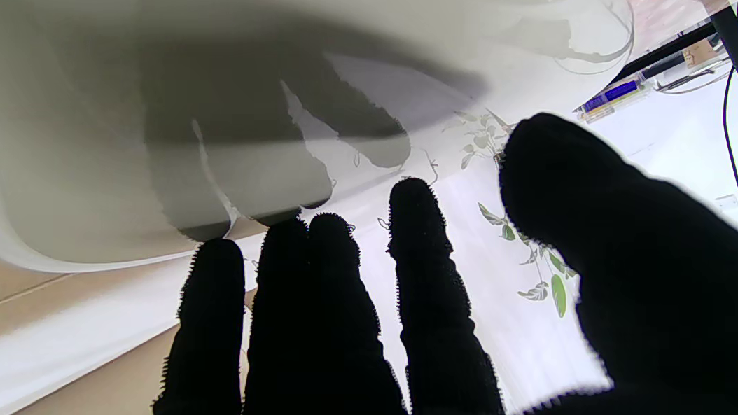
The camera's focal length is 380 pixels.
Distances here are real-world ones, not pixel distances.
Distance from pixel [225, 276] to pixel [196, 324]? 0.015m
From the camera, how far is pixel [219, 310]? 0.098m
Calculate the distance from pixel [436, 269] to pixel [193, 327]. 0.067m
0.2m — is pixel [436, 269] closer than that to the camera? yep
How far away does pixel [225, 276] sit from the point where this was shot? 0.105m
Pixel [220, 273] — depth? 0.105m
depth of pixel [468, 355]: 0.095m
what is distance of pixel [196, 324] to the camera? 0.094m
